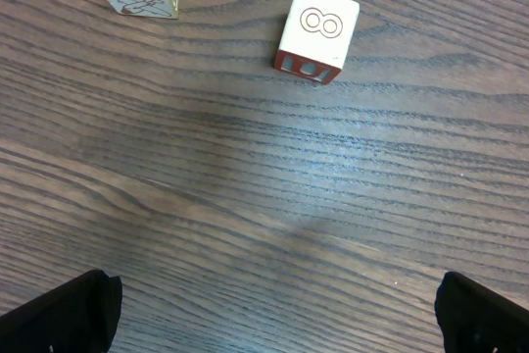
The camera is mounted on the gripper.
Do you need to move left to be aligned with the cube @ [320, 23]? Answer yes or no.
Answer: No.
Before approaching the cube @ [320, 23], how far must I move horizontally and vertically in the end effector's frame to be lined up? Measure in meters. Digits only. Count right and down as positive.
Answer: (0.025, -0.072)
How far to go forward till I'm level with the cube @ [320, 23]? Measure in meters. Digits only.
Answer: 0.087
